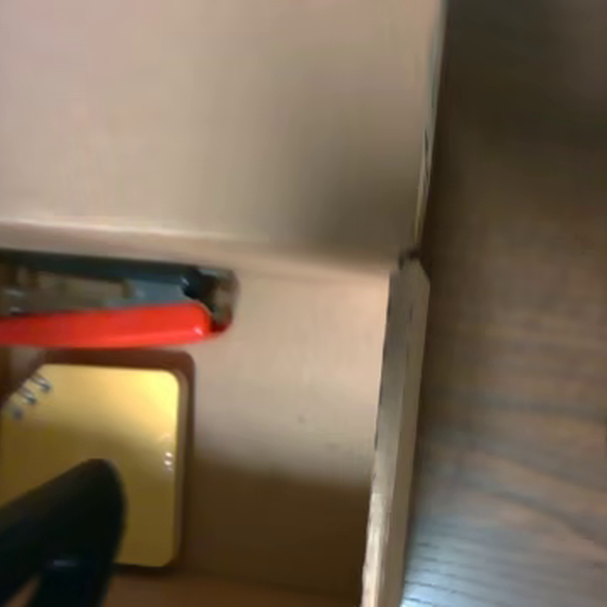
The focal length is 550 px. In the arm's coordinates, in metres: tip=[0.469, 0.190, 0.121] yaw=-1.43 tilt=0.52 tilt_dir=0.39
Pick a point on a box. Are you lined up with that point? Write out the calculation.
Box: pixel (196, 132)
Going straight down, the gripper lands at: (418, 410)
Gap right in the image: about -0.053 m
Gap up in the image: about 0.082 m
Image right, in the arm's axes = (cos(yaw), sin(yaw)) = (cos(-1.43), sin(-1.43)) = (0.140, -0.990)
Image up, in the arm's axes = (-sin(yaw), cos(yaw)) = (0.990, 0.140)
Move = gap right * image right + gap up * image up = -0.053 * (0.140, -0.990) + 0.082 * (0.990, 0.140) = (0.074, 0.064) m
Target = tip + move = (0.469, 0.190) + (0.074, 0.064) = (0.543, 0.254) m
Distance to move = sqrt(0.074^2 + 0.064^2) = 0.098 m
Lined up (within 0.02 m)? 0.098 >= 0.02, so no
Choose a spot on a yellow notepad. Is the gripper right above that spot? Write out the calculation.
Yellow notepad: pixel (83, 413)
Going straight down, the gripper lands at: (418, 410)
Gap right in the image: about -0.138 m
Gap up in the image: about -0.004 m
Image right, in the arm's axes = (cos(yaw), sin(yaw)) = (cos(-1.43), sin(-1.43)) = (0.140, -0.990)
Image up, in the arm's axes = (-sin(yaw), cos(yaw)) = (0.990, 0.140)
Move = gap right * image right + gap up * image up = -0.138 * (0.140, -0.990) + (-0.004) * (0.990, 0.140) = (-0.023, 0.136) m
Target = tip + move = (0.469, 0.190) + (-0.023, 0.136) = (0.446, 0.326) m
Distance to move = sqrt((-0.023)^2 + 0.136^2) = 0.138 m
Lined up (within 0.02 m)? 0.138 >= 0.02, so no
